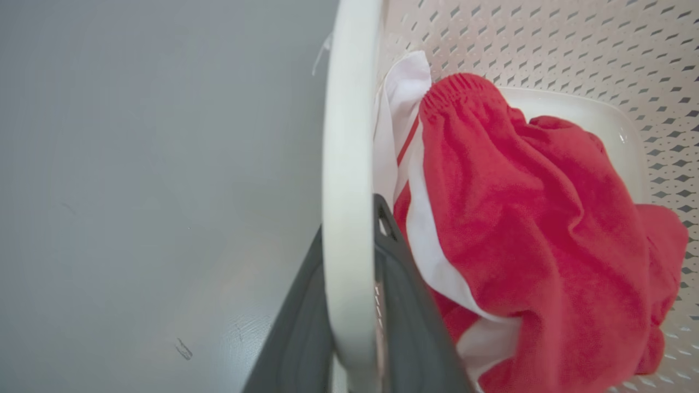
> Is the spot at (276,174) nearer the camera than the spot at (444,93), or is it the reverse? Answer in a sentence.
That would be the spot at (444,93).
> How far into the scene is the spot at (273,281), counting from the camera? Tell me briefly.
Roughly 22.7 cm.
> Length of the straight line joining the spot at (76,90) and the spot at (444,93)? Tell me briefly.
About 29.8 cm.
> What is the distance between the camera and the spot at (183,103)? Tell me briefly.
Depth: 22.7 cm.
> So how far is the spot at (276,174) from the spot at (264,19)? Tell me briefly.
Best guess: 13.3 cm.
